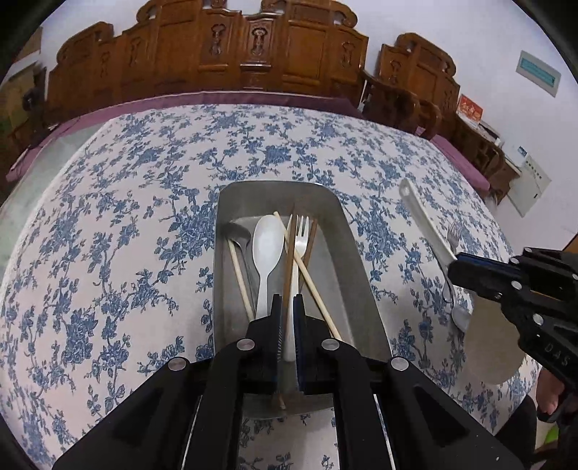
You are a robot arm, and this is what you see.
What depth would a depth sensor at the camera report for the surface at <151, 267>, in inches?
7.9
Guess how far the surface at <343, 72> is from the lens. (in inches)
36.4
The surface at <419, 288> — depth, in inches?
9.5
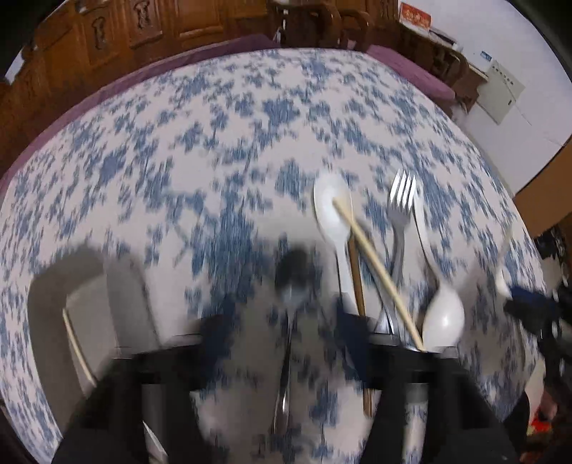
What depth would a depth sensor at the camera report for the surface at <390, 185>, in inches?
8.2
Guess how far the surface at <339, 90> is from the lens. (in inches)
11.2
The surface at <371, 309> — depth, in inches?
6.2
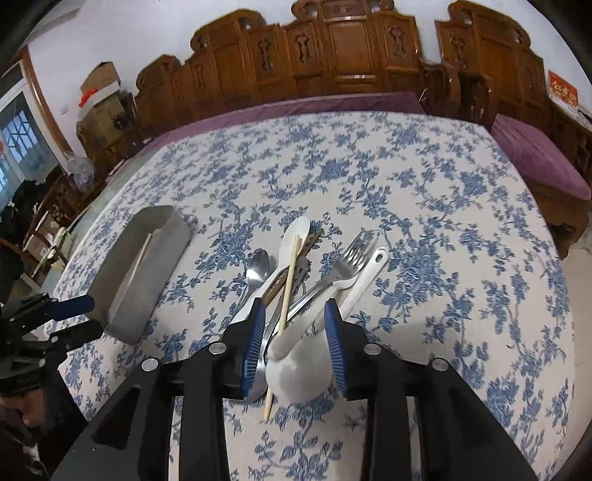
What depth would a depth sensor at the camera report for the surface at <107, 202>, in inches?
23.5
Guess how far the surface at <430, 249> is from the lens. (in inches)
8.7
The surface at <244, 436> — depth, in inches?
5.9
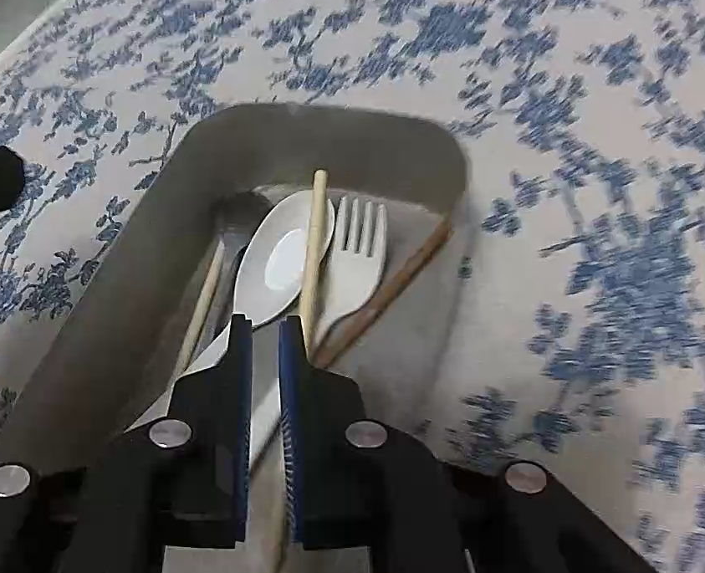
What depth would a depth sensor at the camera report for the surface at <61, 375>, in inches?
6.6
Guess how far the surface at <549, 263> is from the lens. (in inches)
8.2
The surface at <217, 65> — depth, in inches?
12.9
